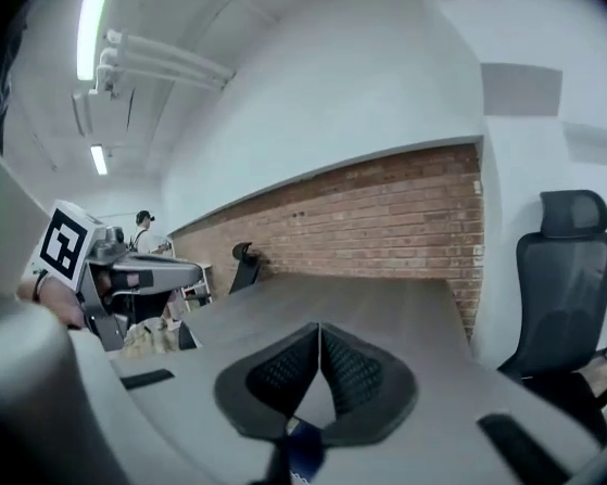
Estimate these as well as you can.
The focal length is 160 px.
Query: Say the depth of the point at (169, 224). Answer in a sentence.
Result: The picture puts the point at (169, 224) at a depth of 123.0 inches.
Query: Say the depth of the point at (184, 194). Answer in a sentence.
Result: The camera is separated from the point at (184, 194) by 85.9 inches.
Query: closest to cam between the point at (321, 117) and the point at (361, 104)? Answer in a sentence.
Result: Of the point at (321, 117) and the point at (361, 104), the shallower in depth is the point at (361, 104).
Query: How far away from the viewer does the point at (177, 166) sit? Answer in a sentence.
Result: Relative to the camera, the point at (177, 166) sits at a depth of 90.1 inches.
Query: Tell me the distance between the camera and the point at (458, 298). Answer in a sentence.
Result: Along the camera's viewing axis, the point at (458, 298) is 23.9 inches out.
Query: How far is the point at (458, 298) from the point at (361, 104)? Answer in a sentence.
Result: The actual distance between the point at (458, 298) and the point at (361, 104) is close to 43.5 inches.
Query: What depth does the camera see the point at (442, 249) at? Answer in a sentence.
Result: The picture puts the point at (442, 249) at a depth of 25.1 inches.
